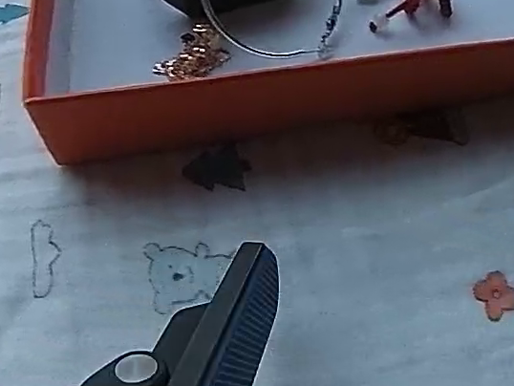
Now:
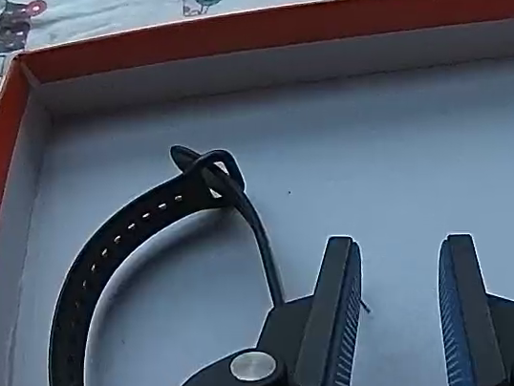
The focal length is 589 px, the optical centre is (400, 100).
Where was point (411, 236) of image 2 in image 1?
out of view
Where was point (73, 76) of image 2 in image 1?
out of view
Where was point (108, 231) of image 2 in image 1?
out of view
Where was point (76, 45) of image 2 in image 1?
out of view
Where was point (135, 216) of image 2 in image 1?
out of view
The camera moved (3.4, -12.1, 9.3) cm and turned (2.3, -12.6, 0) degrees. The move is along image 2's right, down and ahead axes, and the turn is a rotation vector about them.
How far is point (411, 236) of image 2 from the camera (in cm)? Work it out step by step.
Match in image 1: out of view, so can't triangulate
Depth ≈ 16.3 cm
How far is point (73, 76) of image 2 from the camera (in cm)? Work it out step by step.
Match in image 1: out of view, so can't triangulate
Depth ≈ 17.8 cm
